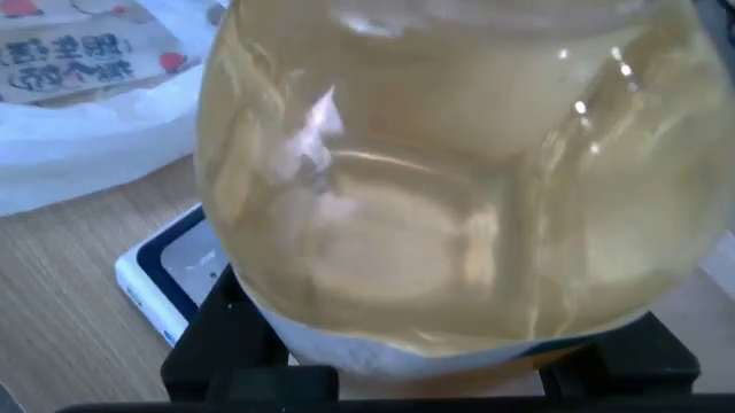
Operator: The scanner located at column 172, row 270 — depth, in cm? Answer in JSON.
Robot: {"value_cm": 28}
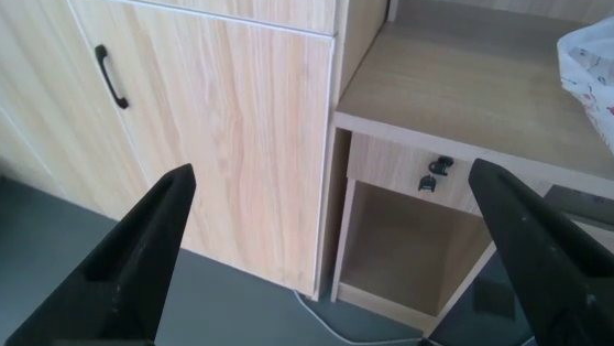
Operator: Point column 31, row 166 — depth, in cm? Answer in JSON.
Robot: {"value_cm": 106}
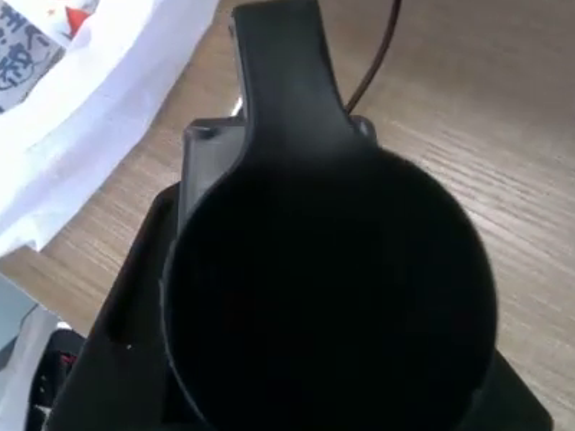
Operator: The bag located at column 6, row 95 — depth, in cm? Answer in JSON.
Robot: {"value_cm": 36}
